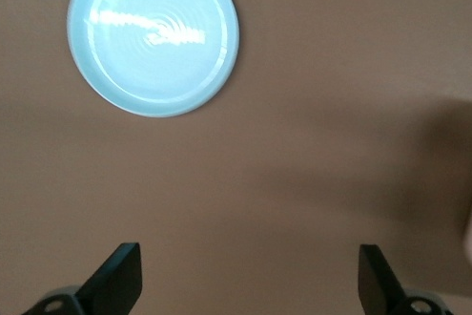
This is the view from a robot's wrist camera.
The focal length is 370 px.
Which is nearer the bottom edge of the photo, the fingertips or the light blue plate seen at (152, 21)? The fingertips.
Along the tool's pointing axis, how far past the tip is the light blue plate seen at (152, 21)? 0.269 meters.
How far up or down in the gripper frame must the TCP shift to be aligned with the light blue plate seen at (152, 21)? Up 0.157 meters.
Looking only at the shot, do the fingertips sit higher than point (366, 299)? Yes.
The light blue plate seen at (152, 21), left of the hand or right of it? Left.
